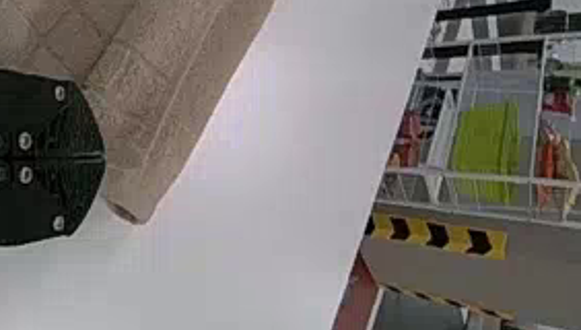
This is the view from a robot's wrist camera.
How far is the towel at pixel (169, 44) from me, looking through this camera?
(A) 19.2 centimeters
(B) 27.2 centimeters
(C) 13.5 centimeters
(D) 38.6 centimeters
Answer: B
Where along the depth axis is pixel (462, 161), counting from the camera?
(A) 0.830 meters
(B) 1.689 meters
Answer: B
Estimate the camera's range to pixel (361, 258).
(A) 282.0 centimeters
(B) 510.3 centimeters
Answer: A
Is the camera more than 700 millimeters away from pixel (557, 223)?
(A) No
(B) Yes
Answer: B
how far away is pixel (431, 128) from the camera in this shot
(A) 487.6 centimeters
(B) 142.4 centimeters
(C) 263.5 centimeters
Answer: C
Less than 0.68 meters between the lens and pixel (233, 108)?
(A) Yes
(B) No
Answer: A
